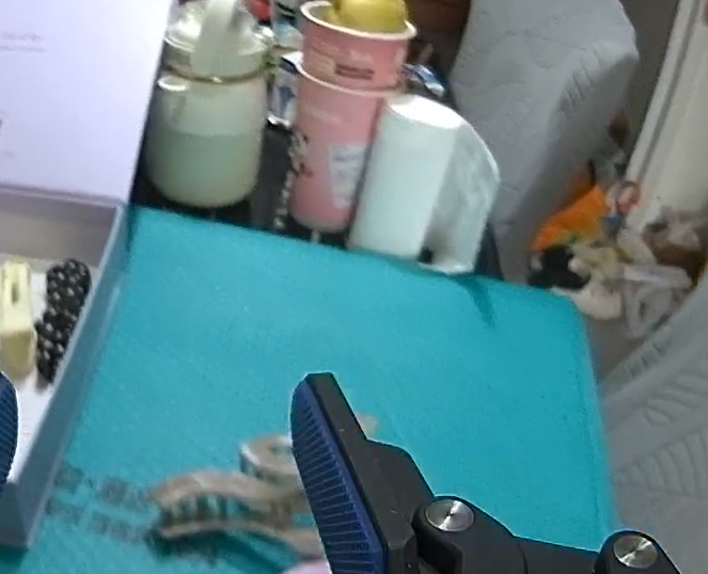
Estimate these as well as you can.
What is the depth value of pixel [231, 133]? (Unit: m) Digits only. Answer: 0.489
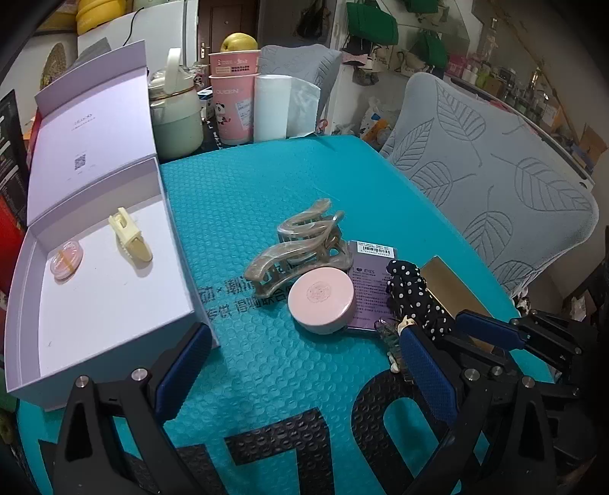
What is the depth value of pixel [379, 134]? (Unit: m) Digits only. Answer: 1.674
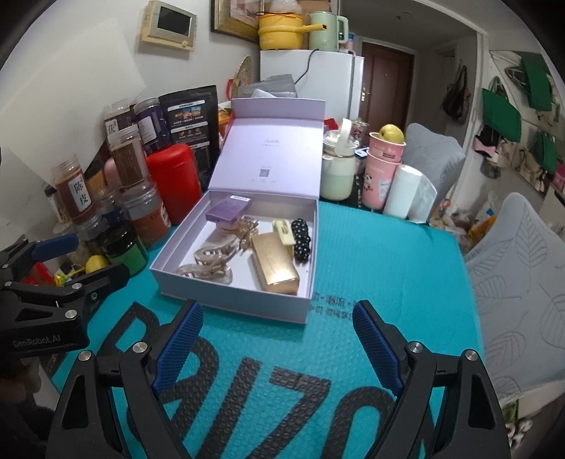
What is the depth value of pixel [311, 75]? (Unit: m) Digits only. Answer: 0.808
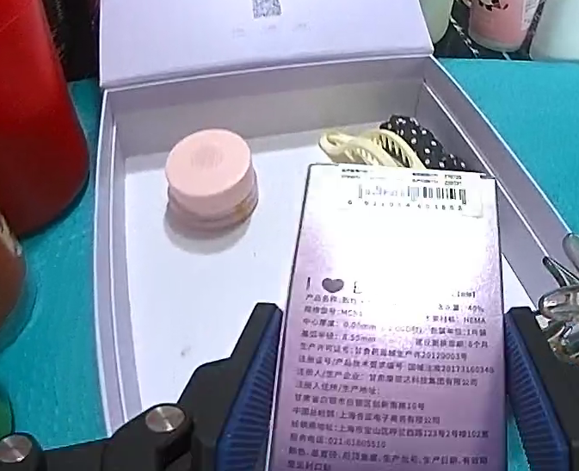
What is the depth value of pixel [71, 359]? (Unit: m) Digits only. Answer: 0.252
